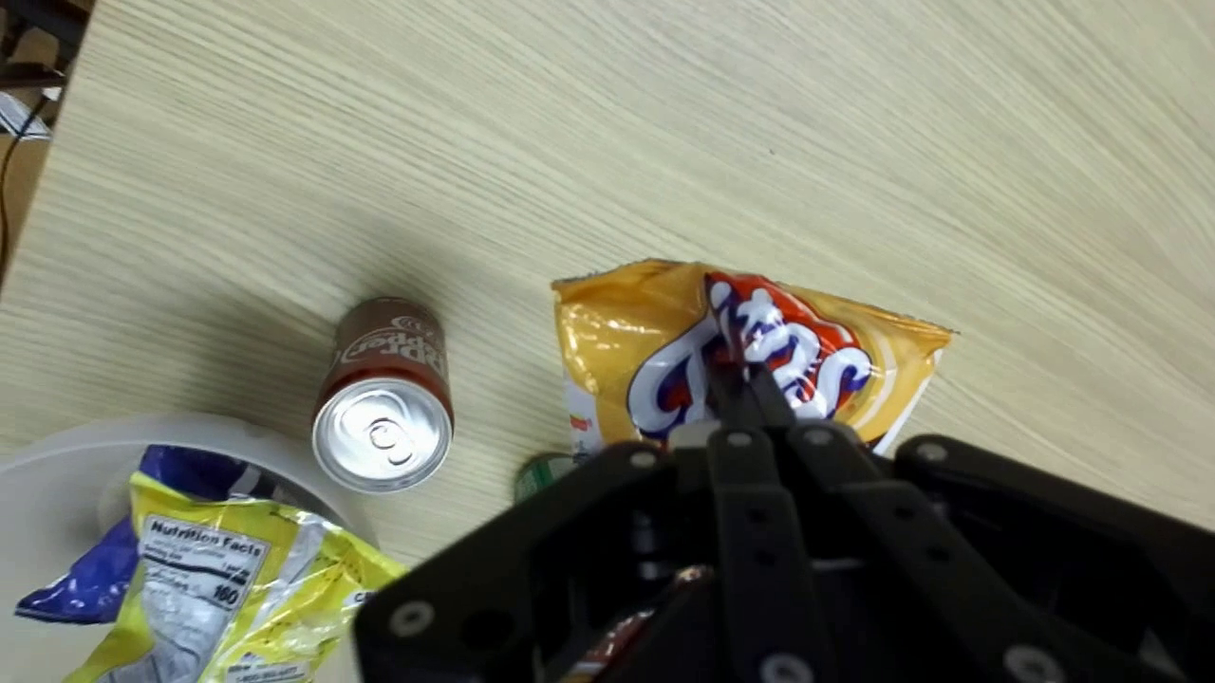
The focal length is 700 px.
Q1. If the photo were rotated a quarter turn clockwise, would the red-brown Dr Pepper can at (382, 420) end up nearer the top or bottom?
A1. Top

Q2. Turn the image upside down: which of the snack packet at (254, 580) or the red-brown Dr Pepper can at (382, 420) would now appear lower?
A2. The red-brown Dr Pepper can

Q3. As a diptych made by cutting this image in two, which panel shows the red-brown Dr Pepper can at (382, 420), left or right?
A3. Left

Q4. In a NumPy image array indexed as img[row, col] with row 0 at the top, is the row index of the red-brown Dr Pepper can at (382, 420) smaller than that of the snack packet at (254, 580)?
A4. Yes

